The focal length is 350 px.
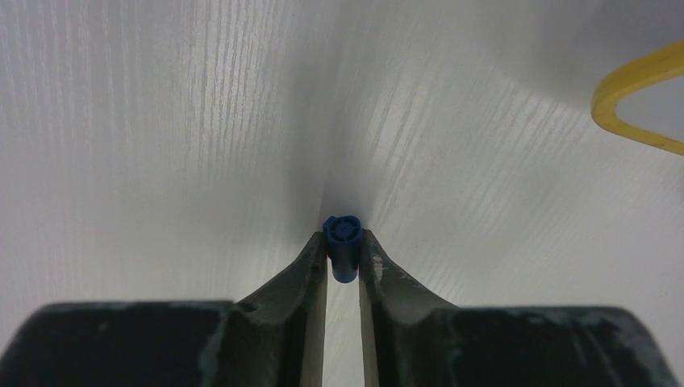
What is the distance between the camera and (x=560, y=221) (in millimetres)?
156

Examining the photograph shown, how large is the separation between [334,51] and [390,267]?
0.228ft

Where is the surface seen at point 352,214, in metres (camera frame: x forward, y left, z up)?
(0.144, -0.002, -0.008)

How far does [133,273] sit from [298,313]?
120mm

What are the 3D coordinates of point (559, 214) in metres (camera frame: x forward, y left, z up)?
(0.154, -0.094, -0.009)

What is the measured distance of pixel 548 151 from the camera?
0.136m

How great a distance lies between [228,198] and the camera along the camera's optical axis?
0.444 feet

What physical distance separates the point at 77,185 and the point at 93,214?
1.3cm

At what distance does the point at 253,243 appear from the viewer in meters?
0.147

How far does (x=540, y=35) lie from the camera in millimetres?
113

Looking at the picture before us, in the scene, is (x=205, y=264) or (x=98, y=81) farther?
(x=205, y=264)

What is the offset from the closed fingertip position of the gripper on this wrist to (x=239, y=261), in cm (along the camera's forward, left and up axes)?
(0.2, 4.5, -1.1)

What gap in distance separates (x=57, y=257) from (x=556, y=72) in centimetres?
20.6

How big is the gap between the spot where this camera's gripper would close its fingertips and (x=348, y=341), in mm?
71

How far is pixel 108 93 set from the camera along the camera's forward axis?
0.365 feet

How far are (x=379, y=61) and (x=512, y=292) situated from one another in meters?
0.136

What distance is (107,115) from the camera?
11.5 cm

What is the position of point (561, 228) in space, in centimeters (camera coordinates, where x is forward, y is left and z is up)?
(15.8, -9.8, -1.5)

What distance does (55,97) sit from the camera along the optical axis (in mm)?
110

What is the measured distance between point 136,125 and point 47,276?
0.285 ft

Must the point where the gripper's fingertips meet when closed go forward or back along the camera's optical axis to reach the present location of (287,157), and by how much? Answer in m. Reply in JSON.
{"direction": "back", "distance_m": 0.021}

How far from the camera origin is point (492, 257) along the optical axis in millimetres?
164

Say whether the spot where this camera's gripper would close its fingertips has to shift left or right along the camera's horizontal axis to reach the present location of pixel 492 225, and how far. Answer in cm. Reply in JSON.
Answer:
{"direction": "right", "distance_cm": 6.6}

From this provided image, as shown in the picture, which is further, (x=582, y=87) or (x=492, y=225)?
(x=492, y=225)

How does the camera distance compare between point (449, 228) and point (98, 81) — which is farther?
point (449, 228)
